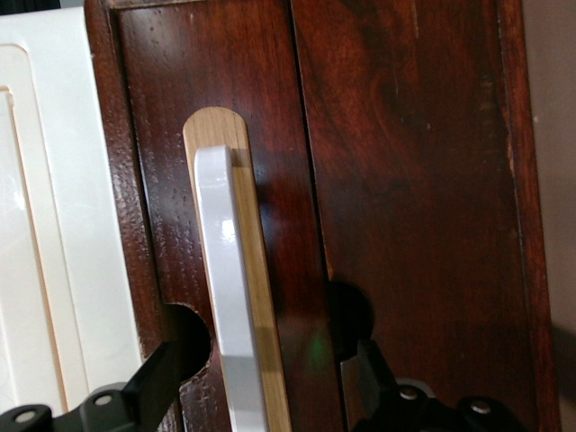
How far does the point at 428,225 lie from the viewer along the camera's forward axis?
16.8 centimetres

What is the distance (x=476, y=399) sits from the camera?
0.10 metres

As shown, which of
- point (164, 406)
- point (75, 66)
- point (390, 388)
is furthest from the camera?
point (75, 66)

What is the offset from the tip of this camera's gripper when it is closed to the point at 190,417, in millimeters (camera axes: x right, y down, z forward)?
(-38, 46, 10)

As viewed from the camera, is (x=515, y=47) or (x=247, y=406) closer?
(x=247, y=406)

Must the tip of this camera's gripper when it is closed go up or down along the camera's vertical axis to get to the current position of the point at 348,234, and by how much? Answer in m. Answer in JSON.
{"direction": "up", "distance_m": 0.046}

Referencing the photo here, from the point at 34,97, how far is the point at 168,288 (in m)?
0.11

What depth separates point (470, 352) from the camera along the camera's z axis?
17.3 centimetres

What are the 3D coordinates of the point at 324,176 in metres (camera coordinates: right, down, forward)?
(0.016, -0.021, 0.164)

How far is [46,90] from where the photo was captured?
0.16 m

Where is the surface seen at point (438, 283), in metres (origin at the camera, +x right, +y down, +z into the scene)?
(0.072, 0.030, 0.170)

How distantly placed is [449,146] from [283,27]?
0.10 m

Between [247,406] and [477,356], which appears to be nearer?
[247,406]

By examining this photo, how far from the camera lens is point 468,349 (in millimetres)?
173

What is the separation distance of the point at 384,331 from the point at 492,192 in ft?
0.28

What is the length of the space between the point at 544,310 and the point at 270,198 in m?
0.15

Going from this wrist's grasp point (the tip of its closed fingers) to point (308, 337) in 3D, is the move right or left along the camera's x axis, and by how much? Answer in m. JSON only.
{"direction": "right", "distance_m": 0.021}

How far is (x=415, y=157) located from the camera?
0.17 metres

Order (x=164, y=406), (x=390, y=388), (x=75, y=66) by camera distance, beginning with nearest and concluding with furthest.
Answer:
(x=390, y=388), (x=164, y=406), (x=75, y=66)

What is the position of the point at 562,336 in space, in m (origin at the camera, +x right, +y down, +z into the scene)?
(0.132, 0.056, 0.169)

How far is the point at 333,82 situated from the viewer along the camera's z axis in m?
0.16

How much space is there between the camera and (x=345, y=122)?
16.3 centimetres

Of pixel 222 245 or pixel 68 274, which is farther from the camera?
pixel 68 274

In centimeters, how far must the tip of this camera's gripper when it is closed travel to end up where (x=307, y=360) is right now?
2.6

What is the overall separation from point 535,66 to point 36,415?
0.754 feet

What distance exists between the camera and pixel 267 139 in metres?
0.16

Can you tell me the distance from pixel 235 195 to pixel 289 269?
0.05 m
